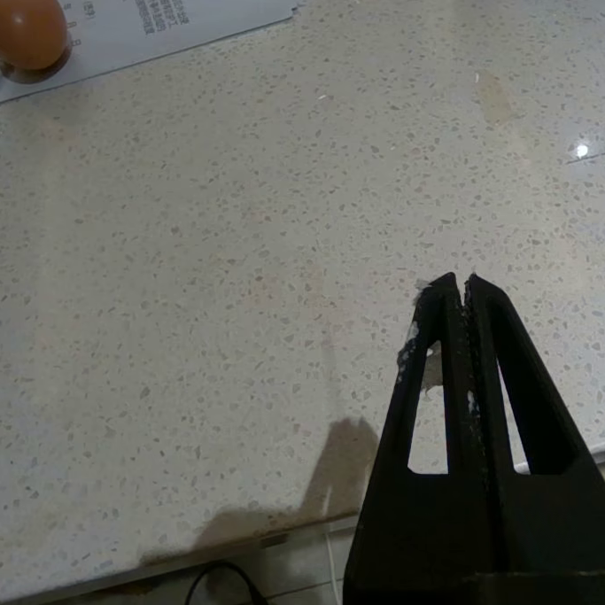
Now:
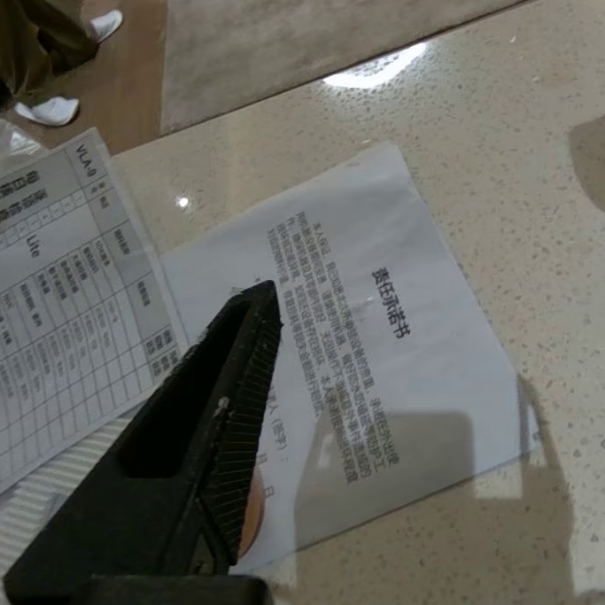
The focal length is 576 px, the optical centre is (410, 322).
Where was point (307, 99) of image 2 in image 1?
out of view
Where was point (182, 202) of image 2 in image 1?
out of view
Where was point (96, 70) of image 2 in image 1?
out of view
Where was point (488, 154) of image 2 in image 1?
out of view
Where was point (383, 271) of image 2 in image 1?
out of view
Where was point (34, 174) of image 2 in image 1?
out of view
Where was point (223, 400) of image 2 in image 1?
on the gripper
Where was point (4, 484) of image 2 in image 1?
out of view
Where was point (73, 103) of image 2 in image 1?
out of view
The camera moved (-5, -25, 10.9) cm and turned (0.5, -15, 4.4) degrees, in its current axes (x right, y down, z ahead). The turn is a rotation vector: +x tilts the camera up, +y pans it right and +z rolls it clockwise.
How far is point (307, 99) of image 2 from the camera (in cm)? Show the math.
In image 1: out of view, so can't triangulate
Depth by eye: about 41.3 cm
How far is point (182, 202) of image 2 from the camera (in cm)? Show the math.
In image 1: out of view, so can't triangulate
Depth by eye: about 40.4 cm
